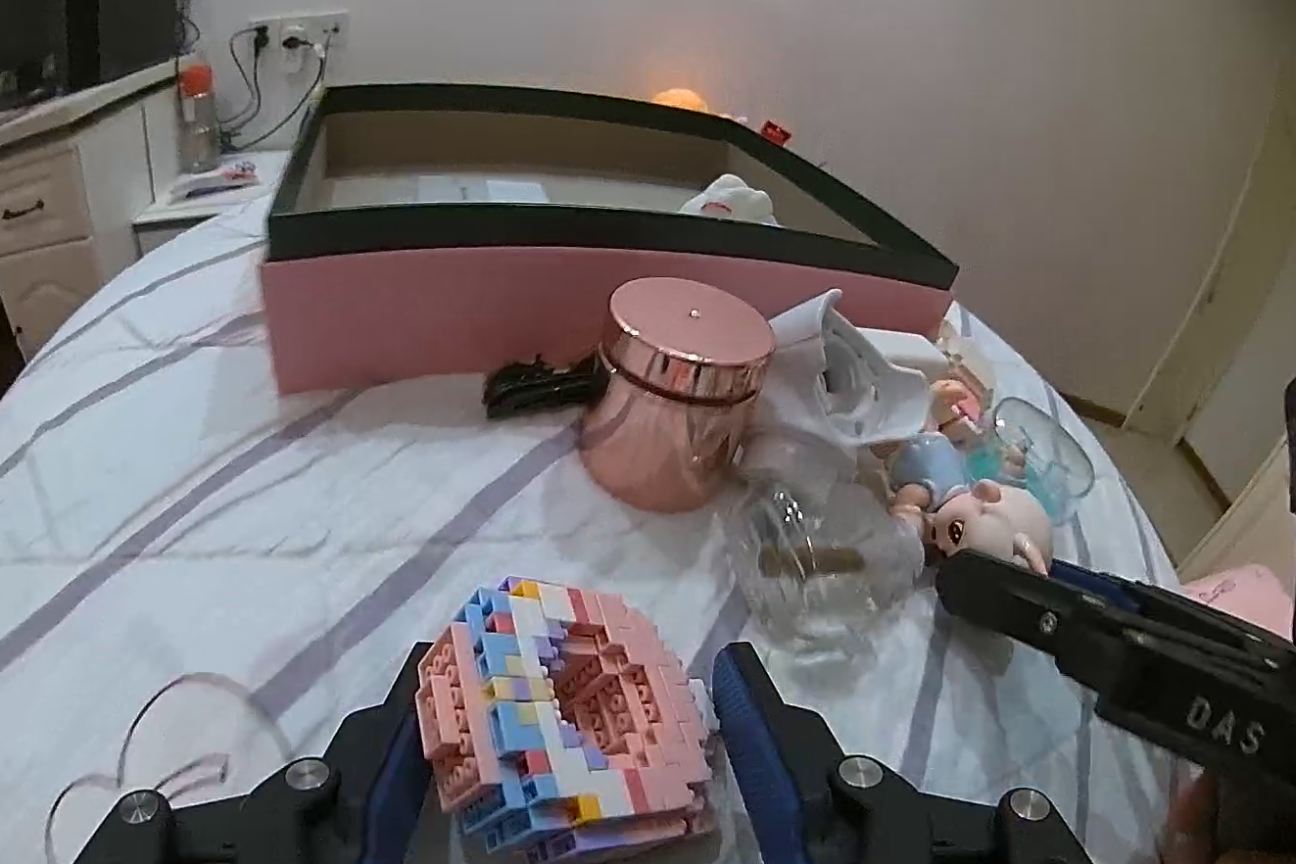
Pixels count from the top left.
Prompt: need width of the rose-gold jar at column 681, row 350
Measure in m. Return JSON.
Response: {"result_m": 0.038}

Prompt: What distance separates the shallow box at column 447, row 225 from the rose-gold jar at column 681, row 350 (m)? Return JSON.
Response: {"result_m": 0.076}

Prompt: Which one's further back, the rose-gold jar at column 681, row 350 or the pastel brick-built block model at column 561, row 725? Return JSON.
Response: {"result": "rose-gold jar"}

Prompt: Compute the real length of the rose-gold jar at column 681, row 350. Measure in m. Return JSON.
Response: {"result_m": 0.065}

